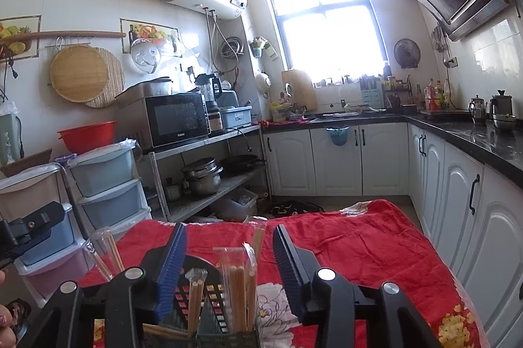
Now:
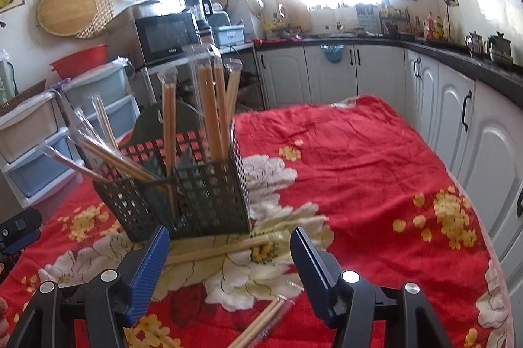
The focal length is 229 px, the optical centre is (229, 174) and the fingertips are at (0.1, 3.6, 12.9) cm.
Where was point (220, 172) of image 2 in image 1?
[242, 338]
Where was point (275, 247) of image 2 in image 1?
out of view
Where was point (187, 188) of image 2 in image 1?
[208, 346]
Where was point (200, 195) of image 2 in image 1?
out of view
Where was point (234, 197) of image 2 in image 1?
out of view
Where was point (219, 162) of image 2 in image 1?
[242, 333]
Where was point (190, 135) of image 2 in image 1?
[209, 288]
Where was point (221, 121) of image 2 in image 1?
[248, 310]
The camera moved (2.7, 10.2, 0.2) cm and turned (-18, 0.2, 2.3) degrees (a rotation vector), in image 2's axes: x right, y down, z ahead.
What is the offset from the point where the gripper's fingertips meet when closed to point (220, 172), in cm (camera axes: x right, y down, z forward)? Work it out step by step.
Match in image 1: (242, 338)
Lens distortion: too large to triangulate
Estimated depth: about 22.4 cm
Right of the camera = (x - centre x) * depth / focal length = (220 - 229) * 22.4 / 229 = -0.9 cm
Down from the camera = (y - centre y) * depth / focal length = (172 - 174) * 22.4 / 229 = -0.2 cm
From the fingertips = (right, down, depth) - fingertips = (-0.9, -0.2, 22.4) - (0.1, 3.6, 12.9) = (-1.0, -3.8, 9.5) cm
If I closed now, would that point be between the fingertips? no
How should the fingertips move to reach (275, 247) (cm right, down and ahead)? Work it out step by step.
Match in image 1: out of view, so can't triangulate
Estimated depth: about 23.5 cm
Right of the camera: about 5.0 cm
Down from the camera: about 7.9 cm
From the fingertips = (right, down, depth) - fingertips = (5.0, 7.9, 23.5) - (0.1, 3.6, 12.9) = (4.9, 4.3, 10.6) cm
If I closed now, would that point be between the fingertips? no
